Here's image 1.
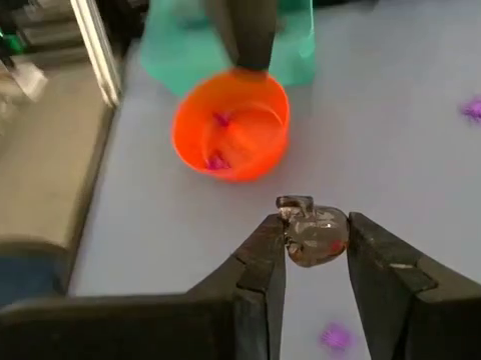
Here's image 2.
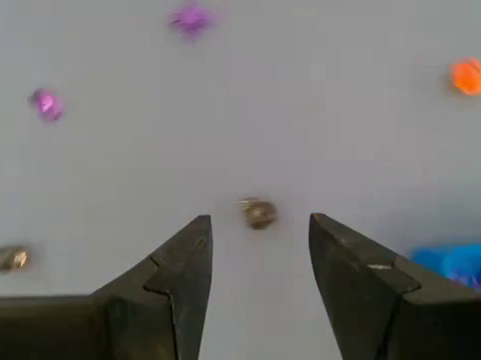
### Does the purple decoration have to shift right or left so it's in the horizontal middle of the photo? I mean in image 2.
Right.

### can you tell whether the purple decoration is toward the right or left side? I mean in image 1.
Right.

